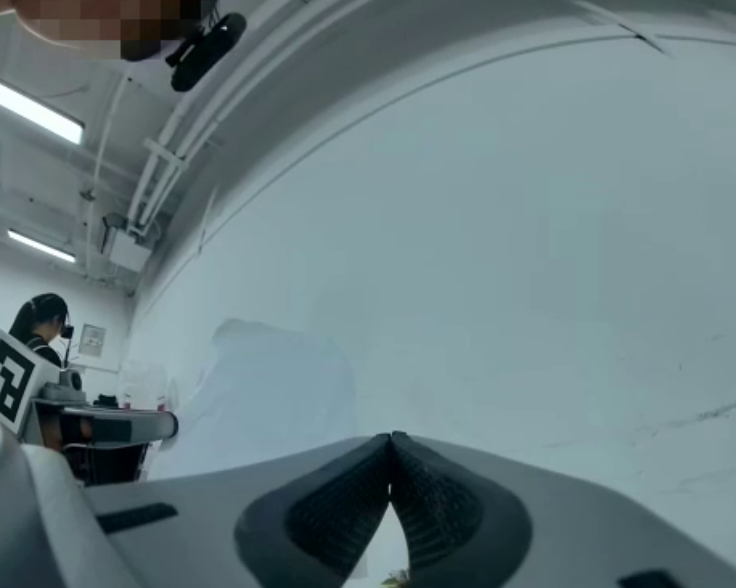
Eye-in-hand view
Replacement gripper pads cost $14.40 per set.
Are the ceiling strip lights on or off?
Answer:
The strip lights are on.
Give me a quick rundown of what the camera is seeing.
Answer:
It's a wide-angle view from a gripper, with its dark ribbed fingers at the bottom and a big pale wall filling most of the frame. On the left there's a person with dark hair near some equipment, plus part of a black-and-white marker. Pipes and lit strip lights run along the ceiling at upper left.
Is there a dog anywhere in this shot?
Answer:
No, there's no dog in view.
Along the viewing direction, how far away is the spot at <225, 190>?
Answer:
152.6 centimetres
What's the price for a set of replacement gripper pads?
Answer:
$14.40 per set
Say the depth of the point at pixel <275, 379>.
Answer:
62.8 centimetres
